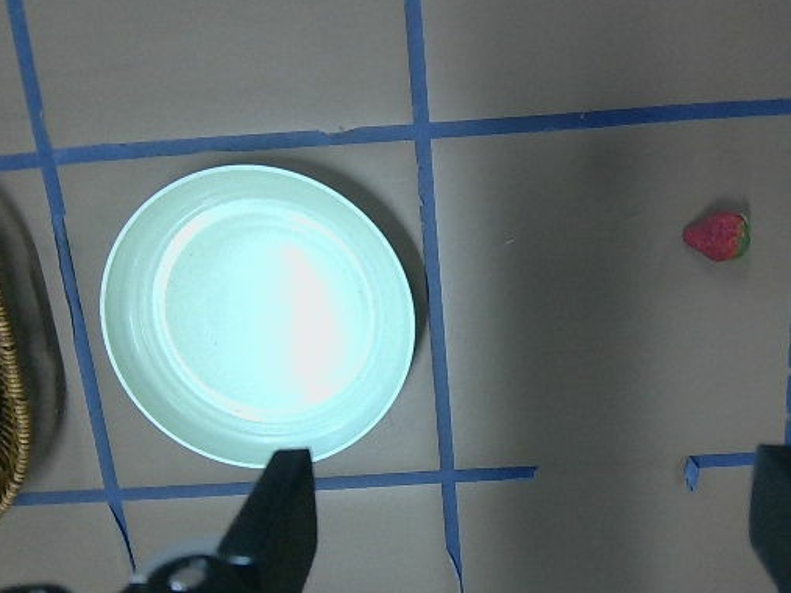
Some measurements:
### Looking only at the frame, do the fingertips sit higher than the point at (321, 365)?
No.

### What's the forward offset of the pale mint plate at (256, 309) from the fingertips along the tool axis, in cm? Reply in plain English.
The forward offset of the pale mint plate at (256, 309) from the gripper's fingertips along the gripper's pointing direction is 30.9 cm.

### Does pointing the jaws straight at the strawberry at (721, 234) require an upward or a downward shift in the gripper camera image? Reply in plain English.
Seen from the hand camera, aiming at the strawberry at (721, 234) calls for a shift up.

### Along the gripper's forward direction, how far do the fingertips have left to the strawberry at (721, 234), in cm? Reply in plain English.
The along-axis distance from the fingertips to the strawberry at (721, 234) works out to 29.2 cm.

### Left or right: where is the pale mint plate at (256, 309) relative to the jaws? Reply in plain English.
With the gripper as reference, the pale mint plate at (256, 309) sits to the left.

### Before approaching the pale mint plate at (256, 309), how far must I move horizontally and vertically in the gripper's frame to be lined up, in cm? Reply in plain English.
The in-plane displacement from the gripper axis to the pale mint plate at (256, 309) amounts to 16.3 cm to the left and 3.9 cm down.

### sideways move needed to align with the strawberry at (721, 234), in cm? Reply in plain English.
The TCP must translate sideways to align with the strawberry at (721, 234), by 12.8 cm to the right.

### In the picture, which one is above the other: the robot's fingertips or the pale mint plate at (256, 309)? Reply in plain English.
The pale mint plate at (256, 309) appears above the robot's fingertips in the picture.

